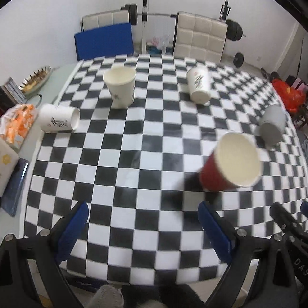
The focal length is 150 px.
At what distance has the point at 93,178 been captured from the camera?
0.889ft

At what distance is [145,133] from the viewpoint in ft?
1.047

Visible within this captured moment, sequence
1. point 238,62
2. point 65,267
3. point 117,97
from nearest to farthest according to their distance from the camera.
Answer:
point 65,267
point 117,97
point 238,62

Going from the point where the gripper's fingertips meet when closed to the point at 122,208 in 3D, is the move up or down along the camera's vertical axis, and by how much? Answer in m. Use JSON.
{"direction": "down", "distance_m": 0.060}

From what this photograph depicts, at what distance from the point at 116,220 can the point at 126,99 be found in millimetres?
264

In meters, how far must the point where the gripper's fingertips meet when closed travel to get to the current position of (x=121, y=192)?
0.147

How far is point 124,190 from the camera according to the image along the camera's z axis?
0.872ft

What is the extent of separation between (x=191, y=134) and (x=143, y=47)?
6.468 ft

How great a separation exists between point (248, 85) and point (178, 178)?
49.7cm

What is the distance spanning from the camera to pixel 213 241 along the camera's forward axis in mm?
80

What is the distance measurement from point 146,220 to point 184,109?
27.5 centimetres

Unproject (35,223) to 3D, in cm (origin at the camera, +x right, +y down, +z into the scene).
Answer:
(-25.9, 15.3, 21.5)

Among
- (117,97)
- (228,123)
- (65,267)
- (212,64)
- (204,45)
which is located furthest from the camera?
(204,45)

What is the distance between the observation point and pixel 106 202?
25.4 cm

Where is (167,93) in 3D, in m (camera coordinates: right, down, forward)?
(0.039, -0.168, 0.378)

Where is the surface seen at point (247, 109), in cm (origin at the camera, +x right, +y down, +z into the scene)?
(30.5, -14.4, 38.3)

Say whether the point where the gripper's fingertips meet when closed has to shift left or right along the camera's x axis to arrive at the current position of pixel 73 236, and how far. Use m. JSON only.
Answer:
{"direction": "left", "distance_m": 0.043}

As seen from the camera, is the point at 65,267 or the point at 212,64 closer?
the point at 65,267

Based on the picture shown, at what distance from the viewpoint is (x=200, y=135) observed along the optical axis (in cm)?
32.7

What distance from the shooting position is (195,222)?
0.247 m

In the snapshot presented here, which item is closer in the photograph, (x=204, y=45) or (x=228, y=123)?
(x=228, y=123)

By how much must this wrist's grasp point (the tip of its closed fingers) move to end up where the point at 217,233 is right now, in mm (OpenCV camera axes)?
(53, 10, -51)

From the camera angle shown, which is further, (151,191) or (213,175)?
(151,191)

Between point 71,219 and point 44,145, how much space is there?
0.315m

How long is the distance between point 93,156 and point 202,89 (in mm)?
299

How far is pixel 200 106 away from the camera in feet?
1.196

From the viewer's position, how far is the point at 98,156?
0.291 metres
